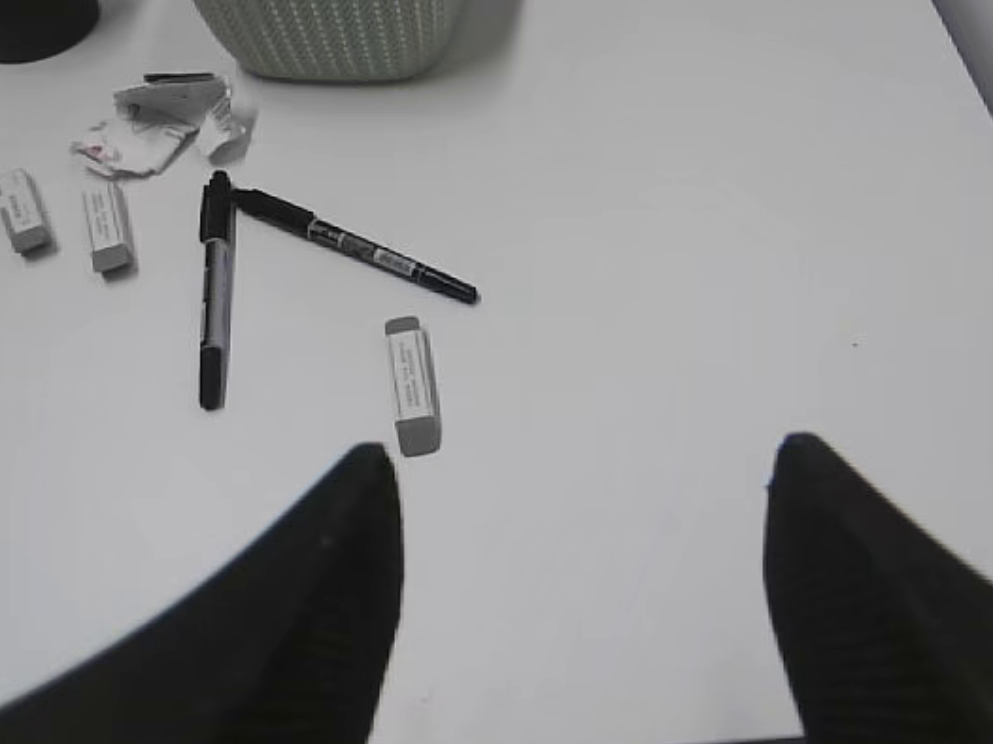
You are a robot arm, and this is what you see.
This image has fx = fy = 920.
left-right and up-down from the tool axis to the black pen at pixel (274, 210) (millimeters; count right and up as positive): (-148, -70)
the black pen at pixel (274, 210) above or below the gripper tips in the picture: above
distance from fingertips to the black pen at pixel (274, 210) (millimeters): 379
